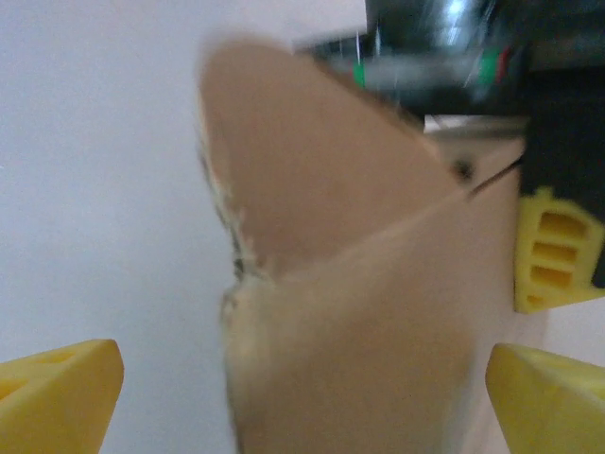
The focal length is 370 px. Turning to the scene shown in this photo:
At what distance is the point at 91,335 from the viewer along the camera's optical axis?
193 mm

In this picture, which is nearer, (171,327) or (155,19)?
(171,327)

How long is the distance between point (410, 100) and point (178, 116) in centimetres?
23.0

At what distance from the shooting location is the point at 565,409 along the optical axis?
2.69 inches

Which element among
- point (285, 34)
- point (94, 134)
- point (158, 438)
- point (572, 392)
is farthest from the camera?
point (285, 34)

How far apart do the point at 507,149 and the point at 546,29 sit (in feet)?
0.083

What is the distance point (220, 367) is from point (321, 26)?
1.438 feet

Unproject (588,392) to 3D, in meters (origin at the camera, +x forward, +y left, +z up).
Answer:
(0.068, -0.053, -0.030)

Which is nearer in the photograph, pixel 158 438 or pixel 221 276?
pixel 158 438

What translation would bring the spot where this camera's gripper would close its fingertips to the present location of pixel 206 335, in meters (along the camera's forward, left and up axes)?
(0.135, 0.059, -0.033)

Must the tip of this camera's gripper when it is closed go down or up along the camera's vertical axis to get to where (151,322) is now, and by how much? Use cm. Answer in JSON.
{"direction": "down", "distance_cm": 2.1}

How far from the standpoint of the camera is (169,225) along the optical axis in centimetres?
24.4

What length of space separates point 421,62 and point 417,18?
11mm

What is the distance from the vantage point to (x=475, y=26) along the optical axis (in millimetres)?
85

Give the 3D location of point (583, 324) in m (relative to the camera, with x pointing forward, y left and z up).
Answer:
(0.472, -0.363, -0.126)

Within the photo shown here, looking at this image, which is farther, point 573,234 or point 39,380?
point 573,234

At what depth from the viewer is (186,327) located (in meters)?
0.223

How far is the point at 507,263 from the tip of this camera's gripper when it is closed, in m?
0.062

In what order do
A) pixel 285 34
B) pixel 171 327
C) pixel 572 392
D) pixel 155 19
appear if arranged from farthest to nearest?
pixel 285 34 > pixel 155 19 > pixel 171 327 > pixel 572 392

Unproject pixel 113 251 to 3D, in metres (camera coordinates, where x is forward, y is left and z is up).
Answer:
(0.216, 0.109, -0.014)

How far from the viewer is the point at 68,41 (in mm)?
255

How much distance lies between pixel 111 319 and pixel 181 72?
0.207 meters

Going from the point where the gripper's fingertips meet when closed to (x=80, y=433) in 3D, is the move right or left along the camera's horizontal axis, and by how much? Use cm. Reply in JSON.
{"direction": "left", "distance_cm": 4.9}

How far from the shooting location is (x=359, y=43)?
10.5cm

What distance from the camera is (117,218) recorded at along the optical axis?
8.89 inches

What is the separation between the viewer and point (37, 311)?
183 millimetres

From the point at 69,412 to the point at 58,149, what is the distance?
0.640 feet
